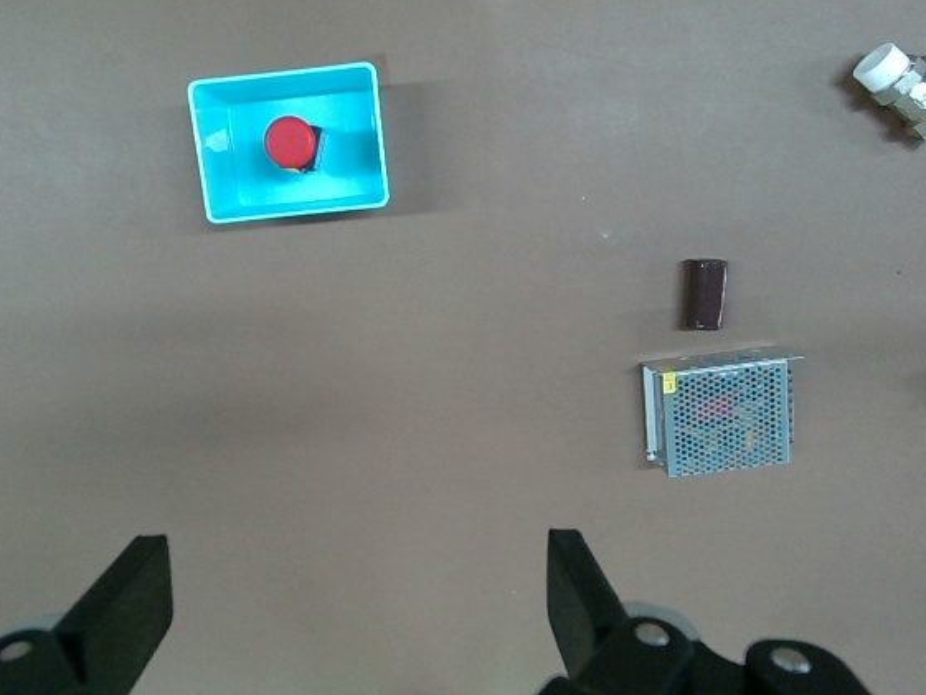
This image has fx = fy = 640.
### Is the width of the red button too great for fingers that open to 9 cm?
no

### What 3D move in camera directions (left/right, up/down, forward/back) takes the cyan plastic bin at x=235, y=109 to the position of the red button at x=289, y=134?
right 5.9 cm; down 4.0 cm; back 6.7 cm

